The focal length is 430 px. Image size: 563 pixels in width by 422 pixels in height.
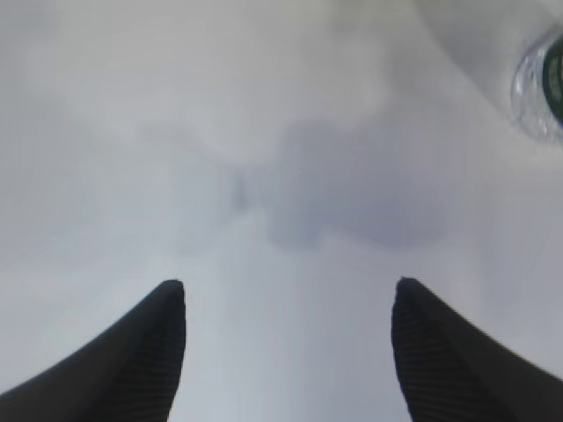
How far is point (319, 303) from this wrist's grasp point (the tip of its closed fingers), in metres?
0.095

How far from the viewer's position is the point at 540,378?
74 mm

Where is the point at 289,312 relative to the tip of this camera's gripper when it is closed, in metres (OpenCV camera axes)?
(0.002, 0.025, 0.090)

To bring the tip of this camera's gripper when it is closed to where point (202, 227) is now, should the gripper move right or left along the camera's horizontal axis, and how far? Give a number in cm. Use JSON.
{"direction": "left", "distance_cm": 4.0}

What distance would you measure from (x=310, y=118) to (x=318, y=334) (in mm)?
106

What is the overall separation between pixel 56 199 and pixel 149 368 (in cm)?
13.8

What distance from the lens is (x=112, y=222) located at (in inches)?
8.01

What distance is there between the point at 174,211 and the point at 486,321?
16.5cm

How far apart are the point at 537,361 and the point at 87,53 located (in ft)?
0.881

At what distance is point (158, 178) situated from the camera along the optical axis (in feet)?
0.675

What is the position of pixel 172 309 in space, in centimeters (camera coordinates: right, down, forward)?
(-2.6, 2.7, 10.5)

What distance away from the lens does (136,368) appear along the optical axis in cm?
8.4

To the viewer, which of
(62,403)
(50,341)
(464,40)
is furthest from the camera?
(464,40)

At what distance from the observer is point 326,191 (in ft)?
0.699

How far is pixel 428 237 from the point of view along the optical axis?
21.8 centimetres

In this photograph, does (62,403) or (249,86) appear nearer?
(62,403)

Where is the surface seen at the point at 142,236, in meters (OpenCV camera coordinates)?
(-0.066, 0.018, 0.205)

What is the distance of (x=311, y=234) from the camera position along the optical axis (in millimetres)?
212

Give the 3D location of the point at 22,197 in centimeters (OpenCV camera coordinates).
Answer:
(-11.9, 0.0, 20.0)

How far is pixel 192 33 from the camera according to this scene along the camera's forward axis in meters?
0.210

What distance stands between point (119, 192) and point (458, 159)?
0.167 m

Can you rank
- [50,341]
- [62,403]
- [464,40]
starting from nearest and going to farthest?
[62,403]
[50,341]
[464,40]

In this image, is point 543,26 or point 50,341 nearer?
point 50,341

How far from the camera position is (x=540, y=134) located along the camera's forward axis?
0.739ft

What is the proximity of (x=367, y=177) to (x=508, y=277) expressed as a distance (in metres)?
0.089

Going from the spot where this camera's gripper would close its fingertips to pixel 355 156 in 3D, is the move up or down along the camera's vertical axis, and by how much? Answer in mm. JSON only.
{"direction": "up", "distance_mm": 52}

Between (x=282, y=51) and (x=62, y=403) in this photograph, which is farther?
(x=282, y=51)
